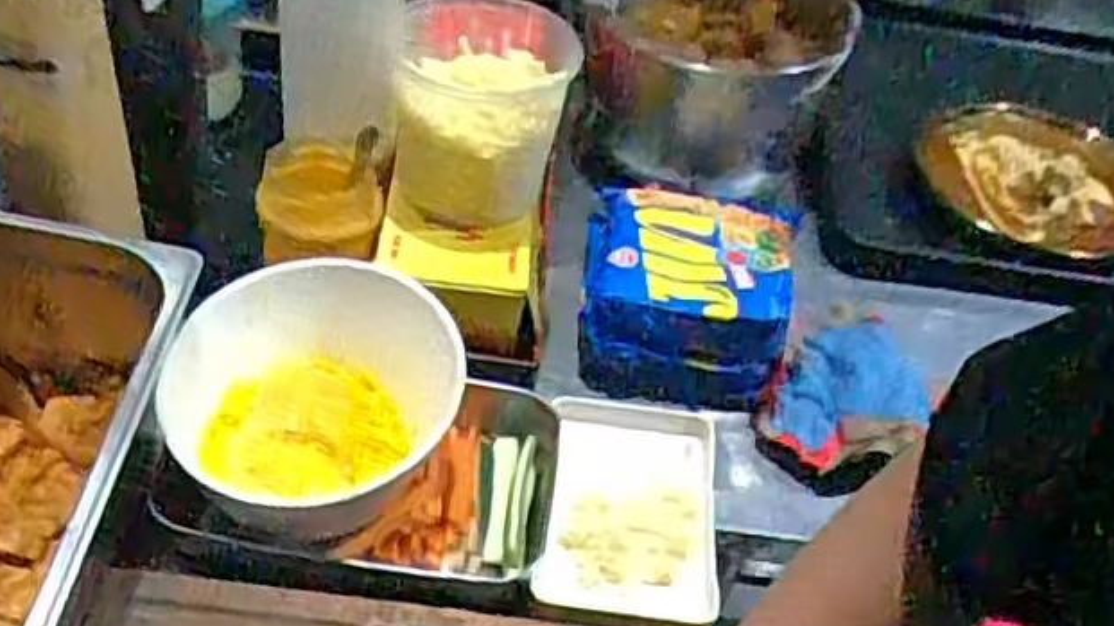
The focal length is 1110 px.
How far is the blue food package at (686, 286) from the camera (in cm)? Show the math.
Edges: (686, 193), (686, 407)
Actual span ≈ 15.3 cm
Span in pixels = 407 - 193 = 214 px
Depth = focal length × actual span / span in pixels = 1110 × 15.3 / 214 = 79.4 cm
